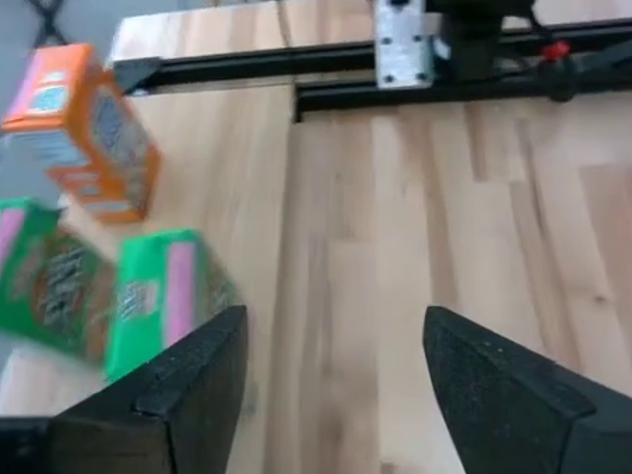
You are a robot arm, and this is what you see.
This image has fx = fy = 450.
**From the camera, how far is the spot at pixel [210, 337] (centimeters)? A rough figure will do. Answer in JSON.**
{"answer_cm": 8}

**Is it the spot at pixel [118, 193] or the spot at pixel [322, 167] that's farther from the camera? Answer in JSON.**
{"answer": "spot at pixel [322, 167]"}

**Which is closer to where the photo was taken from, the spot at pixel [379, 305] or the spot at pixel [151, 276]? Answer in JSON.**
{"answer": "spot at pixel [151, 276]"}

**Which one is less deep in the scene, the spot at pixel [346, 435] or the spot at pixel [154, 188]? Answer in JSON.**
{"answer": "spot at pixel [346, 435]"}

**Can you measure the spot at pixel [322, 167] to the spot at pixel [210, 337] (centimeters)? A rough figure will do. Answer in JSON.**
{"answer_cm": 36}

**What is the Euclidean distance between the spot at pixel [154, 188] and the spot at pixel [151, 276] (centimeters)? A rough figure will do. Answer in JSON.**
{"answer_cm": 20}

